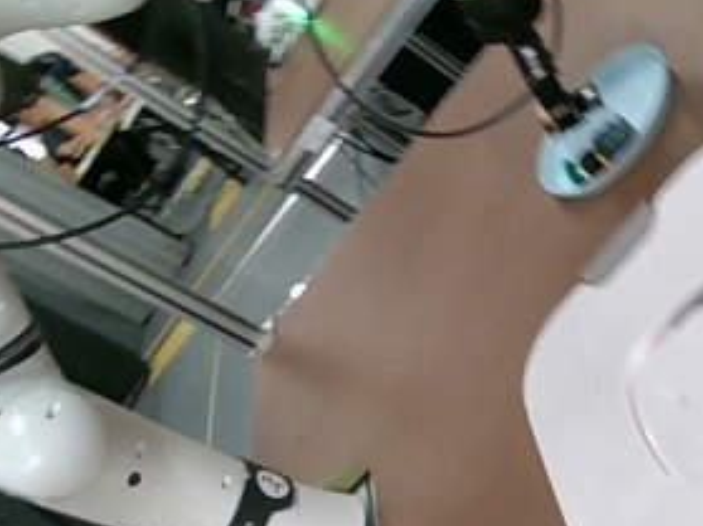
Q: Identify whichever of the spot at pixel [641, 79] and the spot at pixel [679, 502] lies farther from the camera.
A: Probably the spot at pixel [641, 79].
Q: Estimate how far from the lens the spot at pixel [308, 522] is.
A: Maybe 1010 mm.
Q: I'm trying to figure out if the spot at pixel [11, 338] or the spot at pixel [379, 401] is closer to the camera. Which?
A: Looks like the spot at pixel [11, 338].
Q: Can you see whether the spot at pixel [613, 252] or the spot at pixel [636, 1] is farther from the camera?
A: The spot at pixel [636, 1] lies farther out.
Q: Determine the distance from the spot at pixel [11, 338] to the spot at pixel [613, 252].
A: approx 524 mm
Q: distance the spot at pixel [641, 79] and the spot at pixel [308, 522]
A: 575 mm or so.
